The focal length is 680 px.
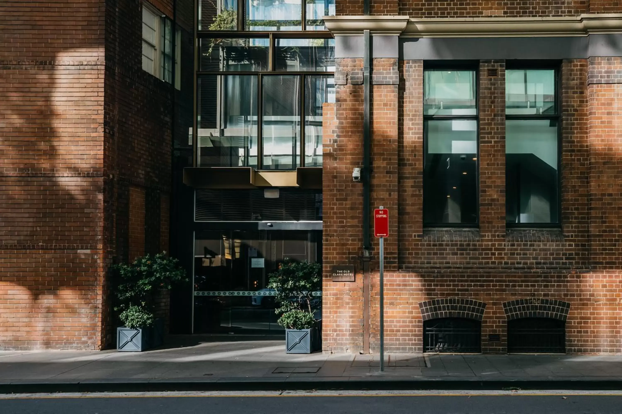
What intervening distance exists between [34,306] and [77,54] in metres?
5.44

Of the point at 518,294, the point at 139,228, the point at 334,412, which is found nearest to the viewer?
the point at 334,412

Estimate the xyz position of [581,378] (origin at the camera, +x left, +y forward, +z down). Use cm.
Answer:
(-429, 1085, 272)

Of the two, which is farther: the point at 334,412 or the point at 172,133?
the point at 172,133

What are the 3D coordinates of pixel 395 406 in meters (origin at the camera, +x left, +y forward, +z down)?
(-1.17, 9.45, 2.77)

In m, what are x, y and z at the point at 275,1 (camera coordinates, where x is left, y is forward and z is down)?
(0.90, 17.28, -5.22)

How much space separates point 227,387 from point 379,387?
2440mm

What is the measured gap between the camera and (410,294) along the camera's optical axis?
13727mm

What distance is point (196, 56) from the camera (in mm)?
17172

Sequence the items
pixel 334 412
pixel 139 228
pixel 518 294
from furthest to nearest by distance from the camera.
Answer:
1. pixel 139 228
2. pixel 518 294
3. pixel 334 412

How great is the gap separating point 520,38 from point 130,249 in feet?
31.9

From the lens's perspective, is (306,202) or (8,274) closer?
(8,274)

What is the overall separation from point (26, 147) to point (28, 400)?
630 cm

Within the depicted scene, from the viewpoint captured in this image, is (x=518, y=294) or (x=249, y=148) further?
(x=249, y=148)

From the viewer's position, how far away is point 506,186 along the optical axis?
14133 mm

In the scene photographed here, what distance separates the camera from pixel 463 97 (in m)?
14.3

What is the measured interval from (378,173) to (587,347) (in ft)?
17.6

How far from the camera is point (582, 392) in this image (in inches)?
407

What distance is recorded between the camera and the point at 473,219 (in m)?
14.1

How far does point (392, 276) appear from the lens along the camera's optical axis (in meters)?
13.8

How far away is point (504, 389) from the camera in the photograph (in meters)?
10.6

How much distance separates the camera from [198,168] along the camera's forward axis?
55.0 ft

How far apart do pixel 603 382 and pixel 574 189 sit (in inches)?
176
